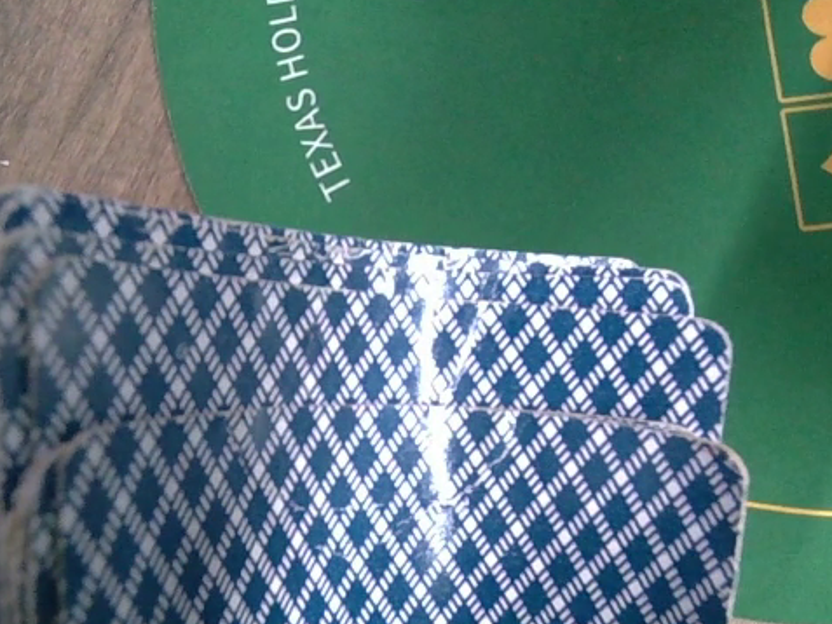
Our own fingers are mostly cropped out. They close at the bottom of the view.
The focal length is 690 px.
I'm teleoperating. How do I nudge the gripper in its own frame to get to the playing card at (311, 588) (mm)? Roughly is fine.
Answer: left by 8, up by 30, back by 27
